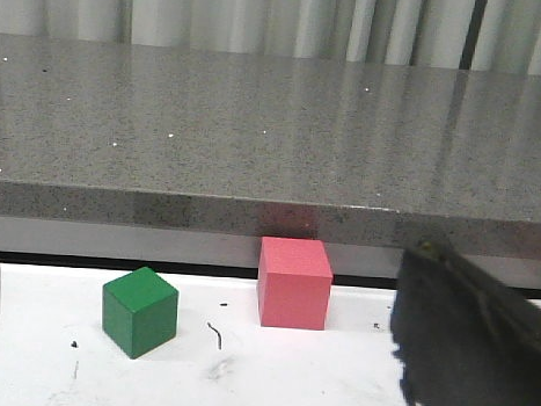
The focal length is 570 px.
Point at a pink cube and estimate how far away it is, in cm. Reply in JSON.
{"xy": [294, 276], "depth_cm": 50.7}
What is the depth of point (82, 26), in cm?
114.3
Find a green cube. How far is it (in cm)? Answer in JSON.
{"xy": [140, 302], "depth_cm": 47.5}
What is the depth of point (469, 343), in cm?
8.1
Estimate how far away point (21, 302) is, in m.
0.538
